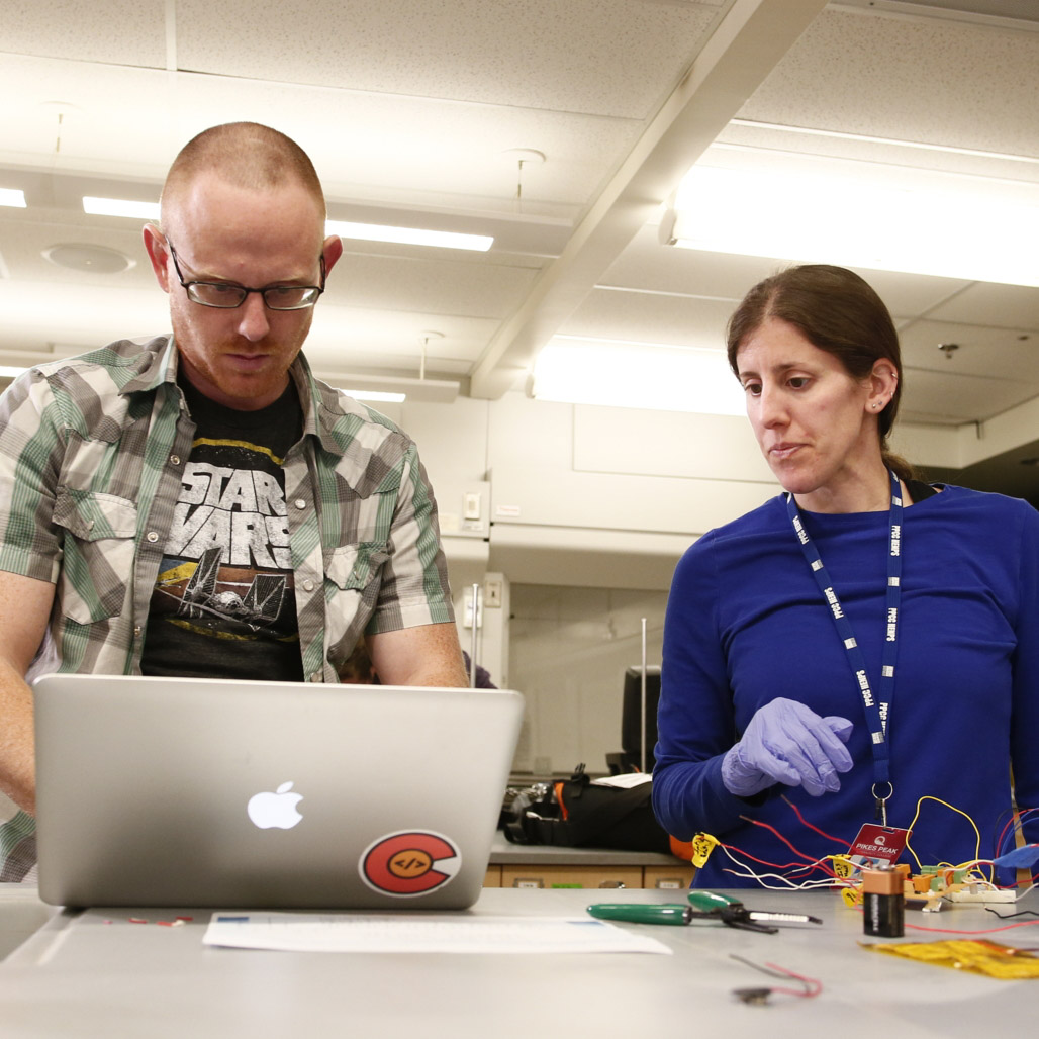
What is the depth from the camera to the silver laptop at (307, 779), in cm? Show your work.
Edges: (36, 785), (504, 794)
Physical span across the line of sight: about 32.4 cm
Span in pixels = sqrt((504 - 36)^2 + (794 - 785)^2) = 468 px
Focal length: about 1120 px
Distance from the camera = focal length * physical span / span in pixels = 1120 * 32.4 / 468 = 77.5 cm
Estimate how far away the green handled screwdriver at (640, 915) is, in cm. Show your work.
Edges: (589, 913), (692, 914)
Physical span across the line of sight: about 7.7 cm
Span in pixels = sqrt((692 - 589)^2 + (914 - 913)^2) = 103 px
Distance from the camera = focal length * physical span / span in pixels = 1120 * 7.7 / 103 = 83.7 cm
